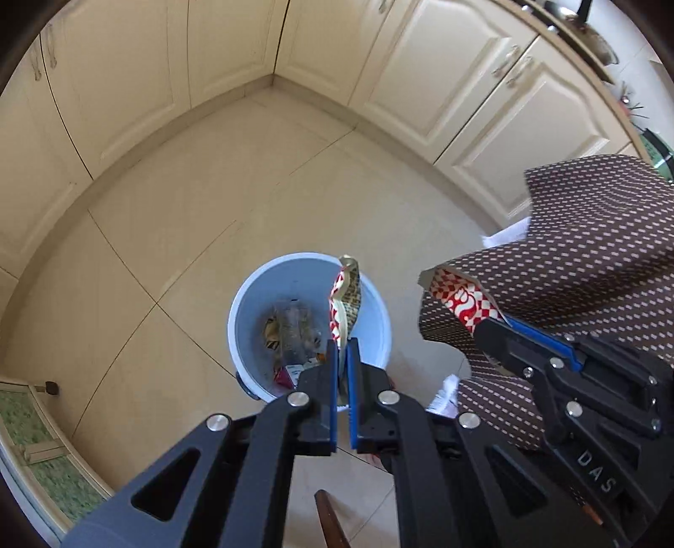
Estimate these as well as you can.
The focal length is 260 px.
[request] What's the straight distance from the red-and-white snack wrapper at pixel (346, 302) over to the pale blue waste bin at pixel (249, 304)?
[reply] about 29.0 cm
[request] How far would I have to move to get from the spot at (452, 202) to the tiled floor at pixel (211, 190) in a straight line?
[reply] about 86.7 cm
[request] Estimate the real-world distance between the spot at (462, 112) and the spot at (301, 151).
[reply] about 55.8 cm
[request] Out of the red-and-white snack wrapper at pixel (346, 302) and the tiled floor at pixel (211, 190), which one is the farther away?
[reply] the tiled floor
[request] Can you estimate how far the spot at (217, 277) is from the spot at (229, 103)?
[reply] about 76.1 cm
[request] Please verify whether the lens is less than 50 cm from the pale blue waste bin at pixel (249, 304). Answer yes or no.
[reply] yes
